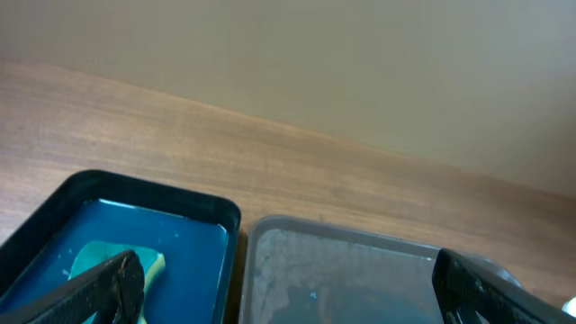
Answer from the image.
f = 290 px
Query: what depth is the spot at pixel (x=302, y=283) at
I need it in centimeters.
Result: The spot at pixel (x=302, y=283) sits about 33.2 centimeters away.
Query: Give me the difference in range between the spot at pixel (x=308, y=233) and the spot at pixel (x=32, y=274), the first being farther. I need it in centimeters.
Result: About 13.6 centimeters.
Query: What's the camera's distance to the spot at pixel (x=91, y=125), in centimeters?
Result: 43.7 centimeters or so.
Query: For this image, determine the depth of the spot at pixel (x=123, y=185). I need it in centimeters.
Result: It's roughly 32.7 centimeters from the lens.
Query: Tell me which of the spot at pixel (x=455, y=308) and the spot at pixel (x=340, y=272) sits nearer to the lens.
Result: The spot at pixel (x=455, y=308).
